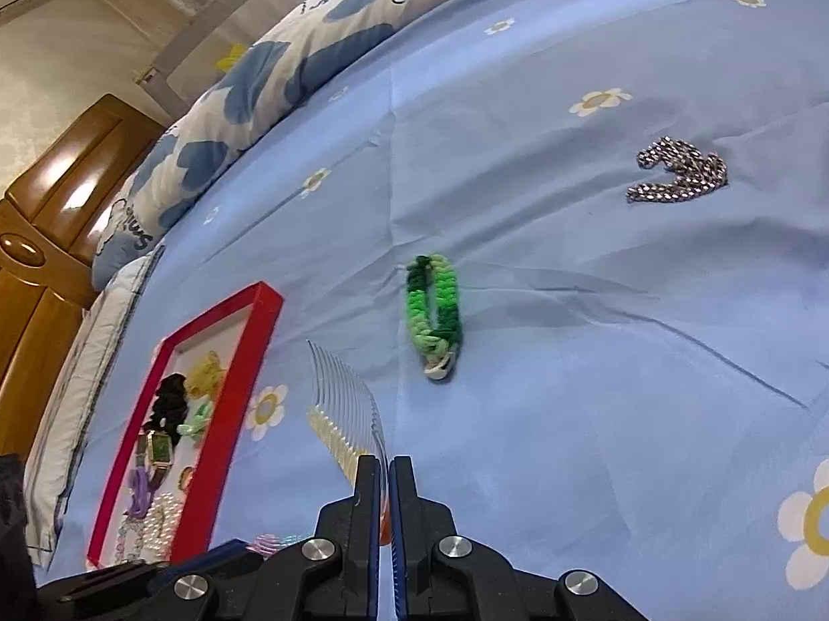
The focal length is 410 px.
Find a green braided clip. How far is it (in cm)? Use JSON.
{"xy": [438, 344], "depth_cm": 20.1}
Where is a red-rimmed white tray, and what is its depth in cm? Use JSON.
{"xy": [227, 320], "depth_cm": 40.4}
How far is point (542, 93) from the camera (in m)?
0.270
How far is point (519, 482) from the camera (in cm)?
15.1
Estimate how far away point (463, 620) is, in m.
0.065
